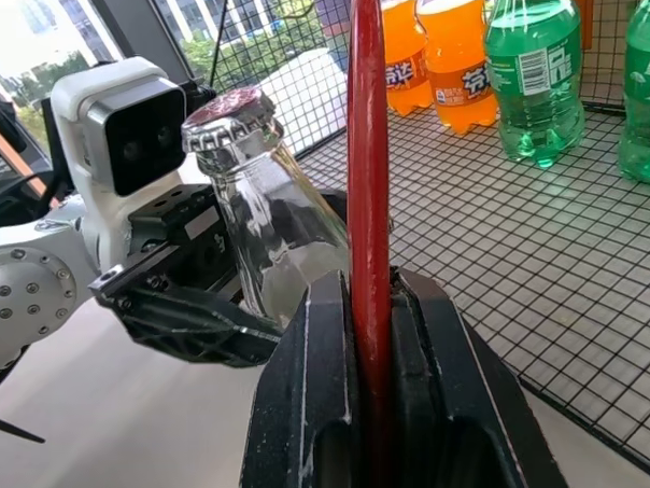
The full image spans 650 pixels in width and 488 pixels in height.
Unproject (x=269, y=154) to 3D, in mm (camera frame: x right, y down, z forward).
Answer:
(-18, -29, 139)

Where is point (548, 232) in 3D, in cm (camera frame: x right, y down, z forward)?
(13.1, -0.7, 24.9)

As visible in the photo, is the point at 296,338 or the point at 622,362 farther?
the point at 622,362

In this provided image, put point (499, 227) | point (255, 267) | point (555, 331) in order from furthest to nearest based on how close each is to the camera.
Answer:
point (499, 227), point (555, 331), point (255, 267)

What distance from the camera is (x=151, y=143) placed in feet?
0.592

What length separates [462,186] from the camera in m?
0.312

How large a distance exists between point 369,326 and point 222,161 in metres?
0.086

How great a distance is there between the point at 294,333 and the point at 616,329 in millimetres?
180

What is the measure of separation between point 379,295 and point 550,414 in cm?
14.5

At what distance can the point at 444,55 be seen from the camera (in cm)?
33.0

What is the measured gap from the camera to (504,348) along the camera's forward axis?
20.3 centimetres

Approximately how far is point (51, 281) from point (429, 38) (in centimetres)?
31.2

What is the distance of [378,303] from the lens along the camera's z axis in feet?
0.229

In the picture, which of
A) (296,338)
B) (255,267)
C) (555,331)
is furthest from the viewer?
(555,331)

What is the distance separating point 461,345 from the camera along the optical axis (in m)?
0.066

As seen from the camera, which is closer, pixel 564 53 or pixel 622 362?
pixel 622 362

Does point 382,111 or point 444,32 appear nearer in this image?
point 382,111

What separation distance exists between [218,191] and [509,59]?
21.5cm

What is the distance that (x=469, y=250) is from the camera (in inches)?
10.31

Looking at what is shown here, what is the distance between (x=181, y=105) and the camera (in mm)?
185

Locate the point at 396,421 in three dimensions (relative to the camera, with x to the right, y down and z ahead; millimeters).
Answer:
(11, 26, 62)

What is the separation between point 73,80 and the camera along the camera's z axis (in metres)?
0.163
